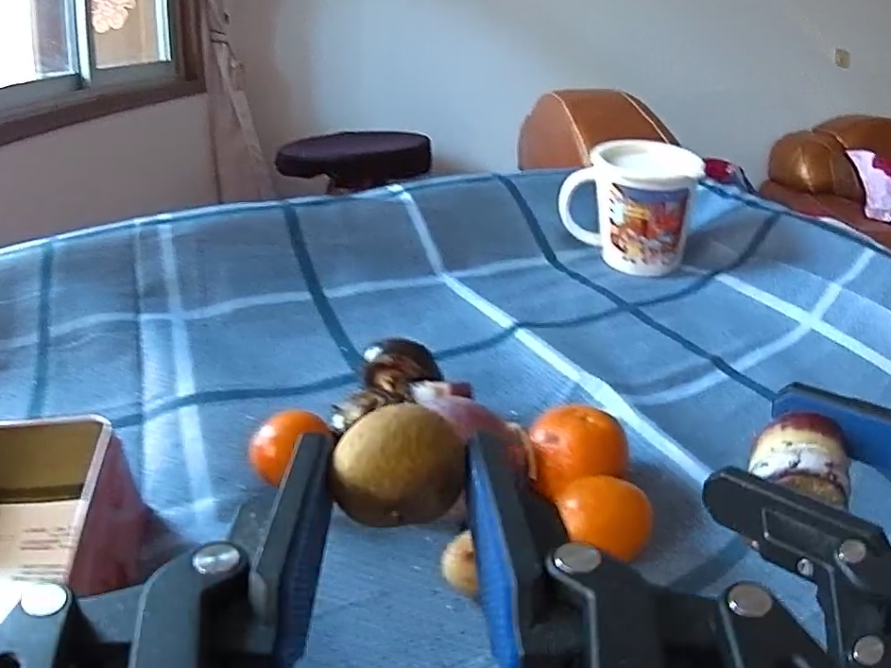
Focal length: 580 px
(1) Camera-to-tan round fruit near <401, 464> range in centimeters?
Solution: Roughly 11 centimeters
